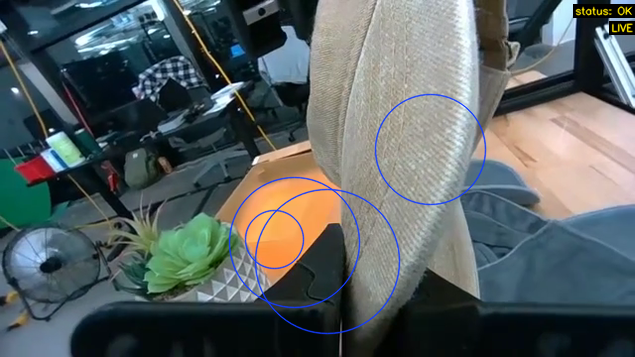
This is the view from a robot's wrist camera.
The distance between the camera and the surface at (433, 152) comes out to 6 cm.
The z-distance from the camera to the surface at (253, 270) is 39 cm.
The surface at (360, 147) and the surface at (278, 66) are 341 cm apart.
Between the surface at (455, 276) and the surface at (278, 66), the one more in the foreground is the surface at (455, 276).
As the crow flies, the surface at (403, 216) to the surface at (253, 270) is 35 cm.
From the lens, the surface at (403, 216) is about 7 cm away.
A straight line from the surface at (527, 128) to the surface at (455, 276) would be 61 cm long.
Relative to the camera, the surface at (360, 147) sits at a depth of 9 cm.
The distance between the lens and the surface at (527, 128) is 59 cm.
